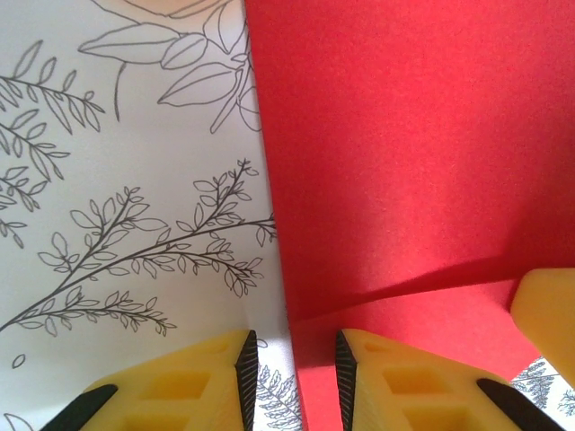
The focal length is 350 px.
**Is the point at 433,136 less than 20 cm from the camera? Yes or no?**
yes

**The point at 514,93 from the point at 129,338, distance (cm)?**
about 11.9 cm

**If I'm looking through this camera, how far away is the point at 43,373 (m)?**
about 0.085 m

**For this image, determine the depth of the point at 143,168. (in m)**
about 0.079 m

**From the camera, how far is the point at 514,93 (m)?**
about 0.092 m

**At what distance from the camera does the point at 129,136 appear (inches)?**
about 3.0 in

